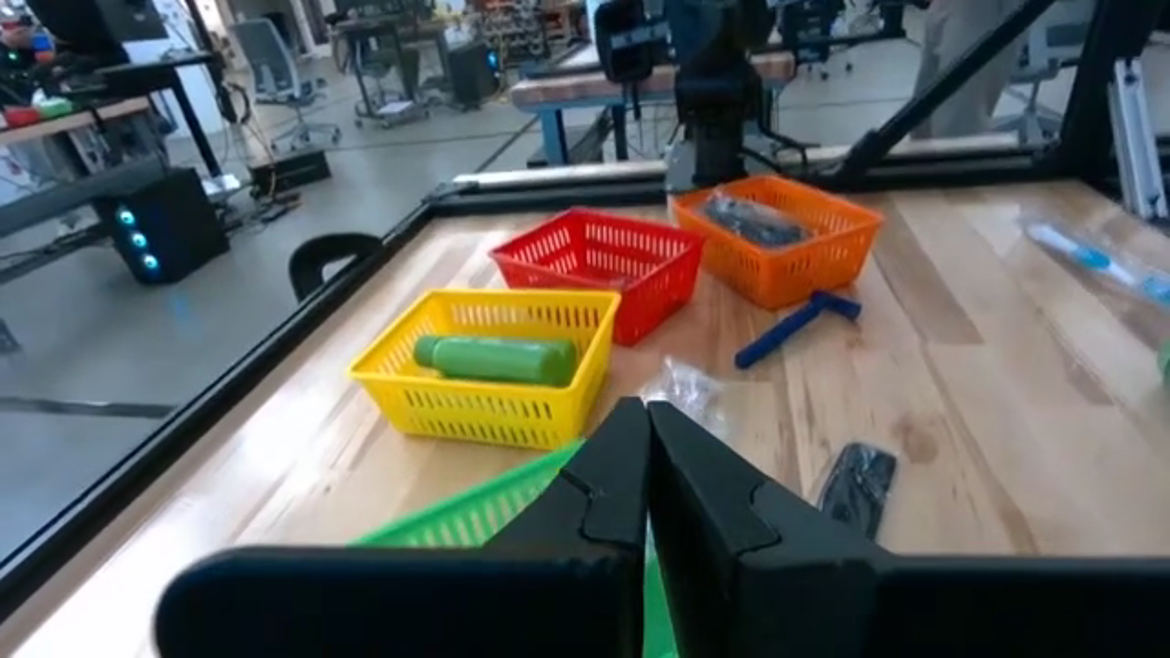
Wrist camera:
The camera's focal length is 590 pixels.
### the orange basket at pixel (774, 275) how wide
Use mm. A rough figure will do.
176 mm

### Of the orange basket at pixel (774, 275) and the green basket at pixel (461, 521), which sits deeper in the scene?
the orange basket

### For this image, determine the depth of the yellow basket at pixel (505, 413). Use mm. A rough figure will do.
351 mm

